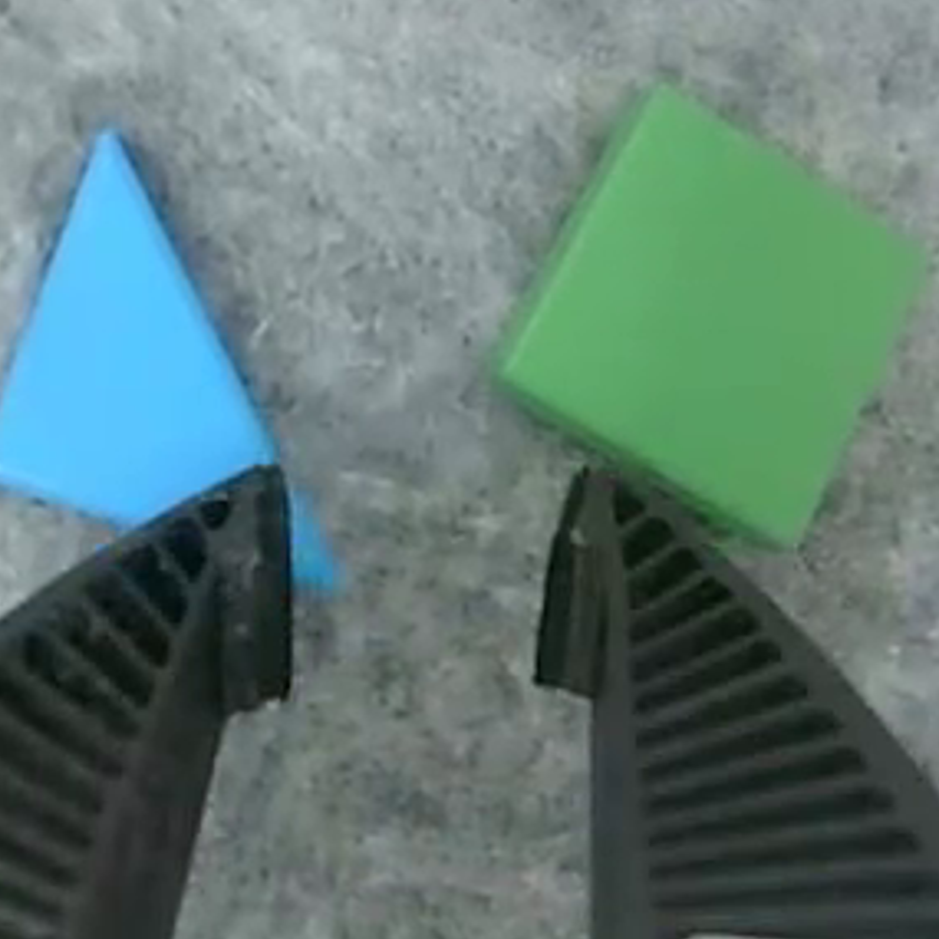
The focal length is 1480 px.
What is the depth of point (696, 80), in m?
0.164
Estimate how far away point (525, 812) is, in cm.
14.9
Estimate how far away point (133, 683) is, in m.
0.107
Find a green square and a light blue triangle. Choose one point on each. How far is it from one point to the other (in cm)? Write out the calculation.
Green square: pixel (719, 311), depth ≈ 15.0 cm
Light blue triangle: pixel (113, 383), depth ≈ 13.7 cm
Offset in the image plane ≈ 5.9 cm
Depth offset = 15.0 - 13.7 = 1.3 cm
Straight-line distance = sqrt(offset in the image plane^2 + depth offset^2) = sqrt(5.9^2 + 1.3^2) = 6.0 cm
